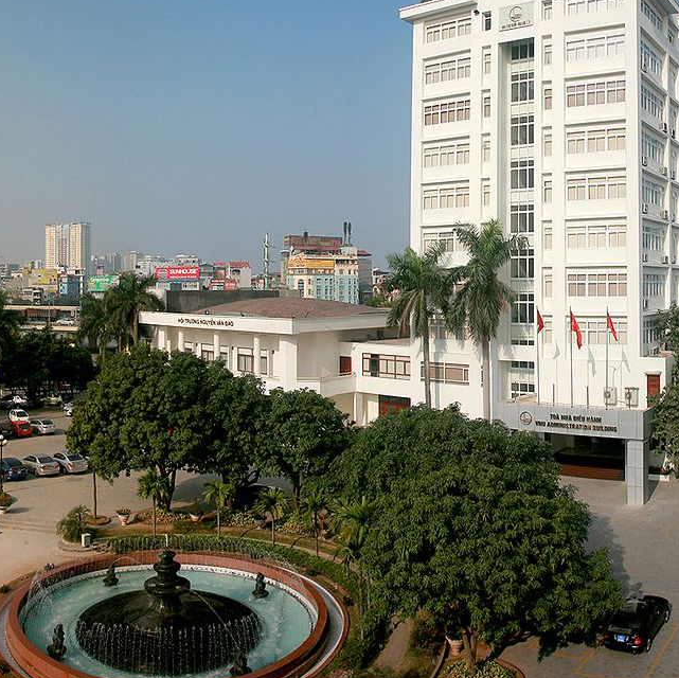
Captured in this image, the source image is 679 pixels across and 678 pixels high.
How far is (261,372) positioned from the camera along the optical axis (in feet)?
143

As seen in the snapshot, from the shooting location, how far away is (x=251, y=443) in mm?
26803

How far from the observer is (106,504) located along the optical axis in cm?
3019

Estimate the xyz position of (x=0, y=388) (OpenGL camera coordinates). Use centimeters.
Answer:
(-2387, -346, -5486)

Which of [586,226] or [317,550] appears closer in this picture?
[317,550]

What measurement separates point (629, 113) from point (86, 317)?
37671 mm

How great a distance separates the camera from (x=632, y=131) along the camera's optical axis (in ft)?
109

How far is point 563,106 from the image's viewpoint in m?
34.1

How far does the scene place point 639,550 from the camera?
976 inches

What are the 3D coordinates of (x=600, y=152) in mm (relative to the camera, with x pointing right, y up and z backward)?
(11494, 8246, -33789)

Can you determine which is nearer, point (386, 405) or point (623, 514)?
point (623, 514)

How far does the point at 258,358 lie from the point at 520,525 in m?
28.6

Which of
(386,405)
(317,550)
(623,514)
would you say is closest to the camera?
(317,550)

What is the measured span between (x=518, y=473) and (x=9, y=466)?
24721 mm

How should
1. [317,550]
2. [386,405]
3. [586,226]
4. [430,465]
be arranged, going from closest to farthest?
[430,465]
[317,550]
[586,226]
[386,405]

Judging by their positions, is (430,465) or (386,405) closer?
(430,465)

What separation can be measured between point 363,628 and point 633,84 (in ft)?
85.6

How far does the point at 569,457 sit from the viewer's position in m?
36.3

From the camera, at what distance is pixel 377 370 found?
135 ft

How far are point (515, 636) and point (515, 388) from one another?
62.0ft

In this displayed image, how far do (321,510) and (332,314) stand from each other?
60.0 ft

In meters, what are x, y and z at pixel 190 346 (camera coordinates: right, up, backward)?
(-9.45, -0.50, -49.06)

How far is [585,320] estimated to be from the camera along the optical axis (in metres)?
34.2
